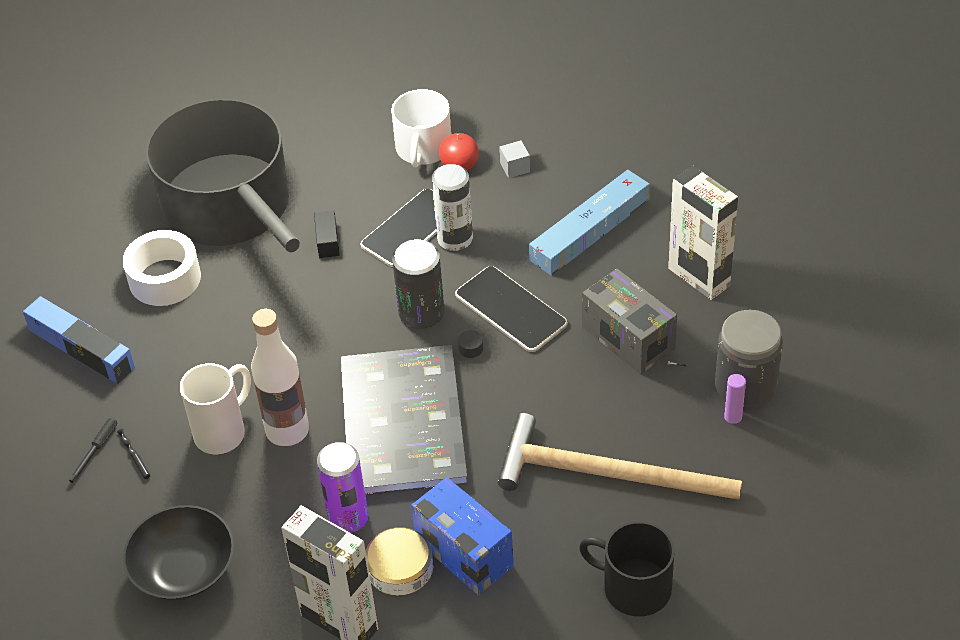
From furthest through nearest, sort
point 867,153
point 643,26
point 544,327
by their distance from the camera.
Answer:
point 643,26 > point 867,153 > point 544,327

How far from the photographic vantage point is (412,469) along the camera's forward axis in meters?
2.387

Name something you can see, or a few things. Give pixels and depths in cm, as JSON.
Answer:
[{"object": "screwdriver", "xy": [96, 445], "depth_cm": 244.4}]

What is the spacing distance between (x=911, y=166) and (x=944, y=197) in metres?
0.078

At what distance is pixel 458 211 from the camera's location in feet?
8.525

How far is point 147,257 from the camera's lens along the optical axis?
266.0 centimetres

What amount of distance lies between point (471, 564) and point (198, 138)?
900mm

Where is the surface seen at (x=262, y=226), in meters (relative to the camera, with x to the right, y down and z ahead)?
(-0.324, -0.139, 2.696)

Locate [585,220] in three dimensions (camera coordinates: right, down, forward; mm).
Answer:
(154, -145, 2643)

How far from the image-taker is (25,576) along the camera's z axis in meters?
2.325

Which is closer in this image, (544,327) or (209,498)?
(209,498)

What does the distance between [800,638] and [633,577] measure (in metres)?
0.224

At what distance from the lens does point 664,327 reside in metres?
2.464

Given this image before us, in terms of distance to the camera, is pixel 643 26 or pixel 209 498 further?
pixel 643 26

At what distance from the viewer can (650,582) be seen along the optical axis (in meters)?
2.189

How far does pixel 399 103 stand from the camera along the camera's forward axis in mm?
2782

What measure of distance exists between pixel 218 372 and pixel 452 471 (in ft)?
1.113

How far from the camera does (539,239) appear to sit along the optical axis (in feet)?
8.602
